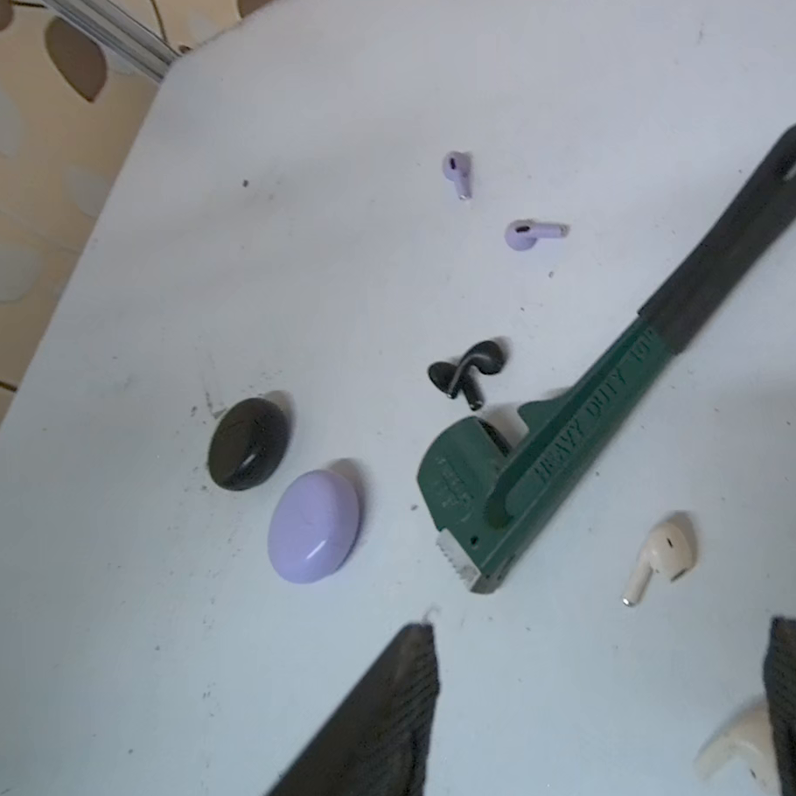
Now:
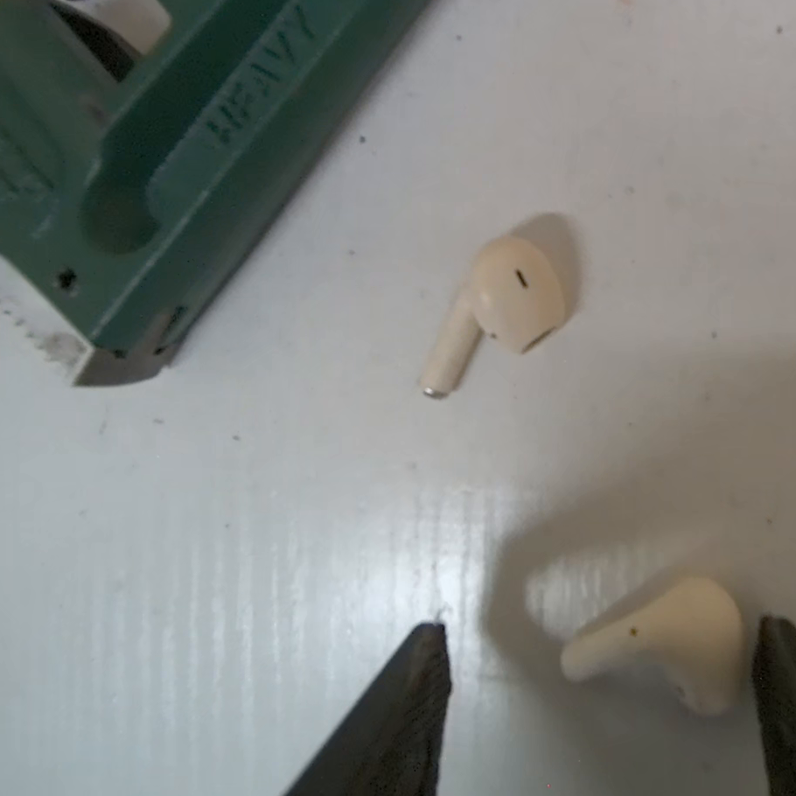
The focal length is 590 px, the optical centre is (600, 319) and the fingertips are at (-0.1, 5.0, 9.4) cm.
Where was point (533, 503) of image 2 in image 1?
[678, 669]
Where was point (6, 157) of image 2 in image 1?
[457, 486]
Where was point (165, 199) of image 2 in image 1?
[514, 504]
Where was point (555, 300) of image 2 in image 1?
[686, 553]
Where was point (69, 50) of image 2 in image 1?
[486, 441]
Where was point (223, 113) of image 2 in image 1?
[542, 465]
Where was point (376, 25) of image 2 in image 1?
[608, 427]
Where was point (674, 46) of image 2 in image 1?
[739, 430]
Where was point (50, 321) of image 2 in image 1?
[463, 559]
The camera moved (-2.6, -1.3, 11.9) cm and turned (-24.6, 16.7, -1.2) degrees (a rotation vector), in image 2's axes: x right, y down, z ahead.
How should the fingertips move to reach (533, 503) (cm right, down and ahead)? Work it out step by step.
In image 1: (678, 669)
Lens distortion: small, but non-square pixels can throw off triangulation
Depth ≈ 10.5 cm
Right of the camera ≈ -1.2 cm
Down from the camera ≈ 3.1 cm
Offset = (right, down, depth) - fingertips = (-1.2, 3.1, 10.5) - (-0.1, 5.0, 9.4) = (-1.1, -1.9, 1.1) cm
Would the fingertips close on that exact spot? no
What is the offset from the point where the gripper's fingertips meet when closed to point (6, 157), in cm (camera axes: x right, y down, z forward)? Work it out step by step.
In image 1: (457, 486)
Lens distortion: small
With the camera's turn undone = (457, 486) rotated by (24.6, -16.7, 1.2) degrees = (259, 225)
Parallax in x = 259 - 6 = 253 px
Pixels from centre = 259 - 600 = -341 px
Depth = (focal length * move right - pixels from centre * move ahead) / parallax = (590 * (-2.6) - (-341) * 11.9) / 253 = (-1534 - (-4057.9)) / 253 = 2523.9 / 253 = 10.0 cm
Right of the camera = (x - centre x) * depth / focal length = (6 - 600) * 10.0 / 590 = -10.1 cm
Down from the camera = (y - centre y) * depth / focal length = (157 - 319) * 10.0 / 590 = -2.7 cm
Offset = (right, down, depth) - fingertips = (-10.1, -2.7, 10.0) - (-0.1, 5.0, 9.4) = (-10.0, -7.7, 0.6) cm
Would the fingertips close on that exact spot? no
